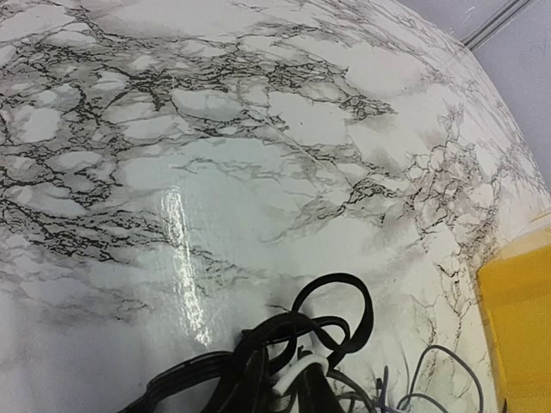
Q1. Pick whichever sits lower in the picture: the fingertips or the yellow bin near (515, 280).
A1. The fingertips.

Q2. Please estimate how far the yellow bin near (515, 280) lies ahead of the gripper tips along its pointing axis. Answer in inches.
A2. Approximately 2.7 in.

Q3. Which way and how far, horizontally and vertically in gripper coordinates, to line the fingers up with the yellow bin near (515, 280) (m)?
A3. 0.176 m right / 0.029 m down.

